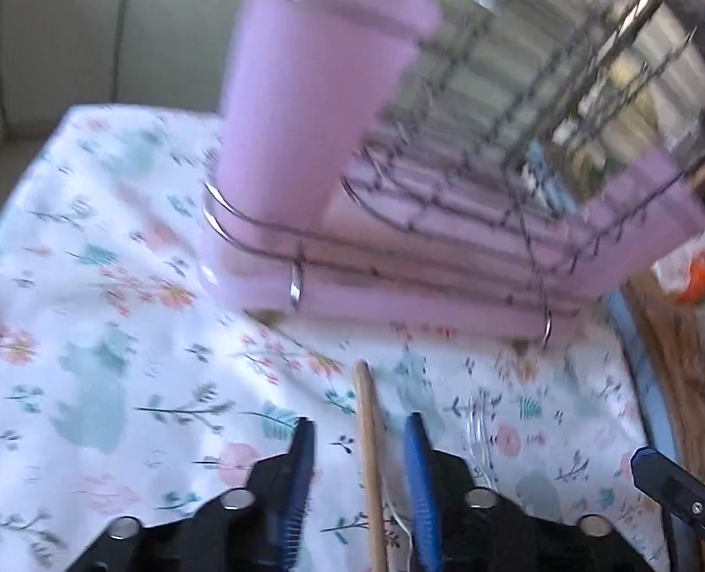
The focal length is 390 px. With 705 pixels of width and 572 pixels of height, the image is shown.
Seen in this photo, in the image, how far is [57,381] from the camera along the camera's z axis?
0.14 meters

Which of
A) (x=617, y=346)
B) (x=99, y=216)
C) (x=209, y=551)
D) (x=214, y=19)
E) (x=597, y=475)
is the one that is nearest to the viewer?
(x=209, y=551)

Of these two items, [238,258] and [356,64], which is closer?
[356,64]

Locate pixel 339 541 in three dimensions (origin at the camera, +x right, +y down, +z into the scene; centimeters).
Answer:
(-0.7, 11.5, 14.7)

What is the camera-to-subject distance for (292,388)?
0.18m

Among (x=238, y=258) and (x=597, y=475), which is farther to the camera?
(x=597, y=475)

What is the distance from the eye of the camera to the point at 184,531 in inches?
2.39

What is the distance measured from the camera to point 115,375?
0.498 feet

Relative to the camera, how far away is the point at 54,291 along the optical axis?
15.6cm

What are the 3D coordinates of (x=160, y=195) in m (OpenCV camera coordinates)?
(-0.118, -0.058, 0.213)

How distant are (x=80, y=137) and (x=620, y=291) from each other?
554 millimetres

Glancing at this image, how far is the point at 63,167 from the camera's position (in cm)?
19.4

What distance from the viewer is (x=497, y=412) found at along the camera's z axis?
0.22 m

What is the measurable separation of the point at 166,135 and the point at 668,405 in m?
0.54

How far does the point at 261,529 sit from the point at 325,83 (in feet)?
0.39

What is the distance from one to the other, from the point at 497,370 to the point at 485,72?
920 mm

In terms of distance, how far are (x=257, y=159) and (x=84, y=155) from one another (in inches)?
6.64

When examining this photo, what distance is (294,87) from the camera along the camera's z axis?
10.6 centimetres

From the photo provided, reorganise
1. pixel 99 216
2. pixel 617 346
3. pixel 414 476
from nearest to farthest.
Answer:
pixel 414 476 < pixel 99 216 < pixel 617 346

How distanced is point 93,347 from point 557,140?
0.63m

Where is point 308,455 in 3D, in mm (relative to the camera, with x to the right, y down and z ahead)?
(-13, 47, 101)

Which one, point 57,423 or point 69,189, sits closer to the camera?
point 57,423

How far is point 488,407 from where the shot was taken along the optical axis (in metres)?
0.22
